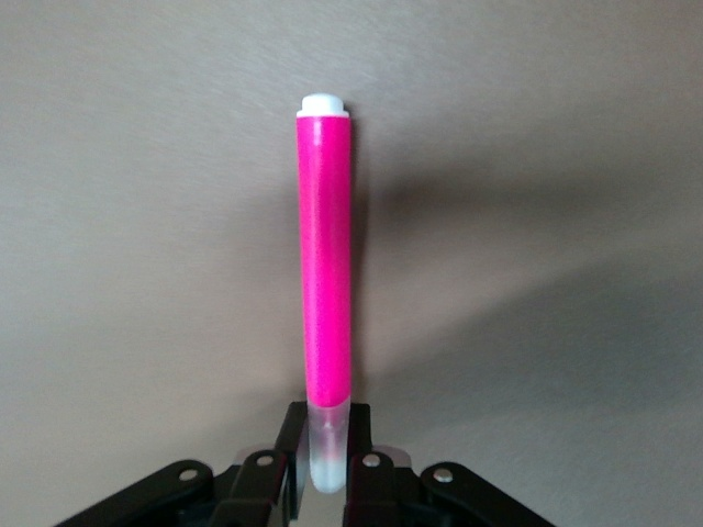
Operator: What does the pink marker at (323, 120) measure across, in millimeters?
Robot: About 15 mm
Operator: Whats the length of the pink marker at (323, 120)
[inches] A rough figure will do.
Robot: About 5 in
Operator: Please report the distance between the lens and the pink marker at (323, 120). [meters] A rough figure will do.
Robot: About 0.12 m
